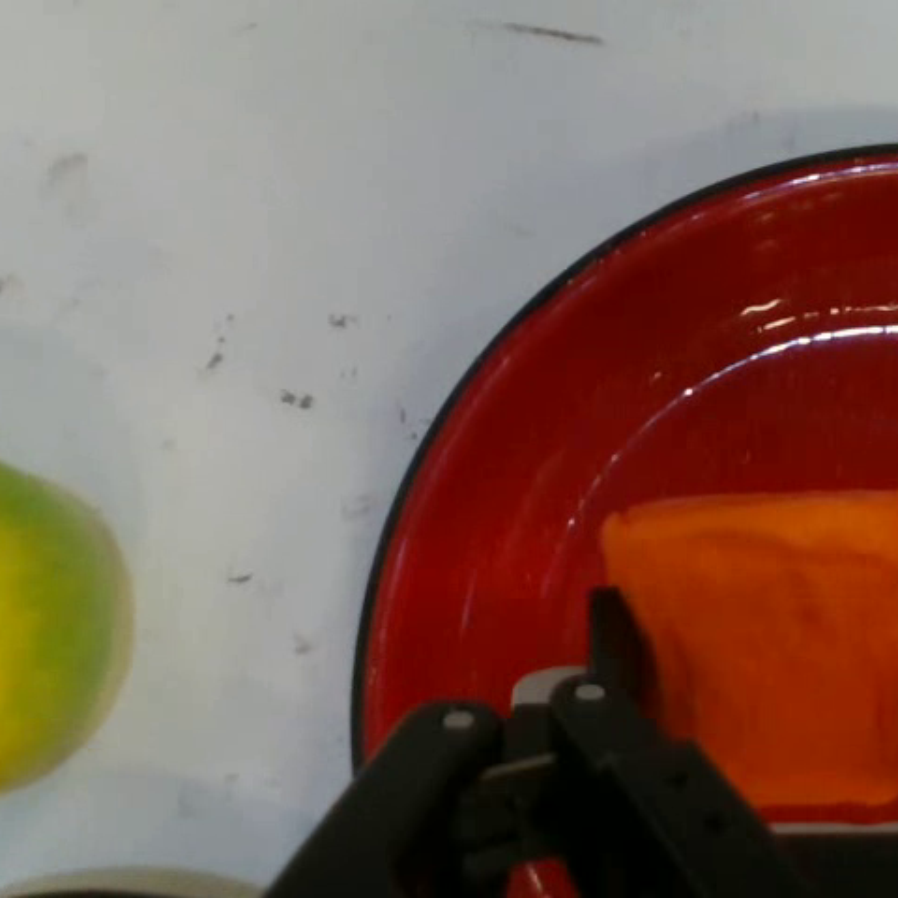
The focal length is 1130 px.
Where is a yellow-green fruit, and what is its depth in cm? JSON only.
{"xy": [34, 627], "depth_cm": 24.0}
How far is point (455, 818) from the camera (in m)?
0.123
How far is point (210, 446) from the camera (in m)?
0.301
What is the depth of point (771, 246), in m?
0.276
